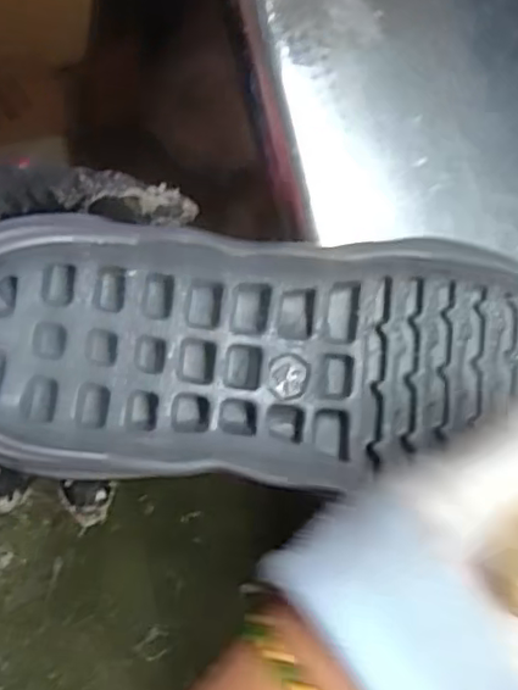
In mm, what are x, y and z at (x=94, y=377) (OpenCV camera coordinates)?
(-65, 11, 285)

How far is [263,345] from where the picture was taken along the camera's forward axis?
297mm

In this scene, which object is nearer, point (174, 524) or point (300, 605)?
point (300, 605)

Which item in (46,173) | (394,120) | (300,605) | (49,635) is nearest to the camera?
(300,605)

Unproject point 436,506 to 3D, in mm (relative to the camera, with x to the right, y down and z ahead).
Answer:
(50, 44, 217)

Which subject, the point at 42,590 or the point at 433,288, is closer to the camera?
the point at 433,288

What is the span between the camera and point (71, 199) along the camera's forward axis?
0.293m

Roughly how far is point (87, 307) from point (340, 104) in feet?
0.518

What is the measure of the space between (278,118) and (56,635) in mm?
294

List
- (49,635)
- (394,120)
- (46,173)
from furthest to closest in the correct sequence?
(49,635) → (394,120) → (46,173)

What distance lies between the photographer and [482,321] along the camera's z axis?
0.319 m

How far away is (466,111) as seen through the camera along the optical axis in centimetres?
34.1

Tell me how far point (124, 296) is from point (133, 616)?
195mm

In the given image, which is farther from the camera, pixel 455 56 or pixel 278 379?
pixel 455 56

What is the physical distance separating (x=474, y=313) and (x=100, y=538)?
235 mm

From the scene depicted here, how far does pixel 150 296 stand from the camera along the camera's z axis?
11.88 inches

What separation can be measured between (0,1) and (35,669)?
56.8 cm

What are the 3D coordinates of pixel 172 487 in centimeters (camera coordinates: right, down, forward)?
(-5.2, 8.0, 43.7)

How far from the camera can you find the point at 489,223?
0.340 m

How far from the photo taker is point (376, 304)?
12.14 inches

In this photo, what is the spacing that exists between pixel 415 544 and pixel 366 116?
0.206 m

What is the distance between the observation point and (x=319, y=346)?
0.993 ft

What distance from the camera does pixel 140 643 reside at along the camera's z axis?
0.396 metres
